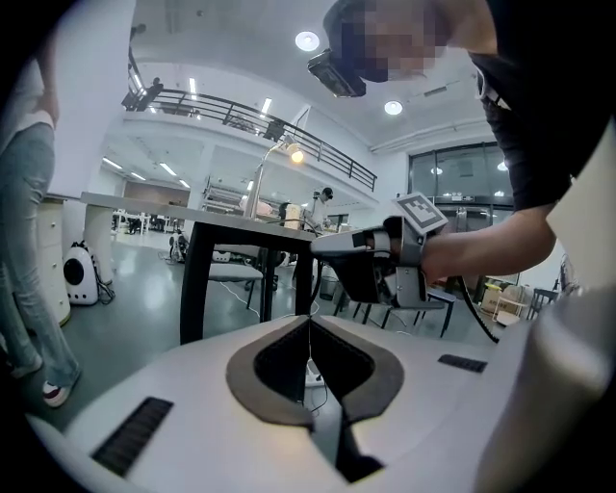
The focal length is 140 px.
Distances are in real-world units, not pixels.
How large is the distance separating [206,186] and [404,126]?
5.870m

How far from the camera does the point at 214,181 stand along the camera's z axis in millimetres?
2670

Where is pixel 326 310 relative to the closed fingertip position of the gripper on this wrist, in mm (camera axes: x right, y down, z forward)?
(205, 697, 1438)

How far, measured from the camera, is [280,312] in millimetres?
1310

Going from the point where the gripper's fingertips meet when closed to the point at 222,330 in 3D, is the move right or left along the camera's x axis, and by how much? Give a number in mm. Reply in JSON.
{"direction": "left", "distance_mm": 608}

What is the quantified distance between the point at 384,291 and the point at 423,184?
528.5cm

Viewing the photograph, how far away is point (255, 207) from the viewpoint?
52.3cm

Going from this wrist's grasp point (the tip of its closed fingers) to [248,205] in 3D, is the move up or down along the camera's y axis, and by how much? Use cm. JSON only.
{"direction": "up", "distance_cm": 19.8}

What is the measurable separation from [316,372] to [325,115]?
19.147ft

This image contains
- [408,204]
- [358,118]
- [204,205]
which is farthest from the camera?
[358,118]

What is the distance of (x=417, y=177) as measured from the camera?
381.0 cm

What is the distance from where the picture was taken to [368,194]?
4727 millimetres

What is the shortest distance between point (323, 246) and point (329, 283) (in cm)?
185.9

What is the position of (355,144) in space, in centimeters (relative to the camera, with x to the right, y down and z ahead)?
(170.9, -357.5, 446.6)

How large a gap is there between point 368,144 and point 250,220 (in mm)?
6393

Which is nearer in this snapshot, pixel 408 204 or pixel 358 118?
pixel 408 204

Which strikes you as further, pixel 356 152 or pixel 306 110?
pixel 356 152

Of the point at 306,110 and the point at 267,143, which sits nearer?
the point at 267,143

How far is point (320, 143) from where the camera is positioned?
369.9 cm

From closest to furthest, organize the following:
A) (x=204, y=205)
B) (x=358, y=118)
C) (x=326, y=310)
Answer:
(x=326, y=310) < (x=204, y=205) < (x=358, y=118)

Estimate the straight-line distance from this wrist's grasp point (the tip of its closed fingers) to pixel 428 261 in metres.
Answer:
0.145

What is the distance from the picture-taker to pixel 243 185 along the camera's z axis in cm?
429.6

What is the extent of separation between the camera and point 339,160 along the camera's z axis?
4.161m

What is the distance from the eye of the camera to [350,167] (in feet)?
14.262

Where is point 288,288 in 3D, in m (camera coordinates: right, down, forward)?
(-0.284, 0.637, 2.031)

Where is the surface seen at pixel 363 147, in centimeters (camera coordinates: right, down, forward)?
(207.8, -363.4, 466.2)

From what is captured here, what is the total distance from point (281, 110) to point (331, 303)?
6.030m
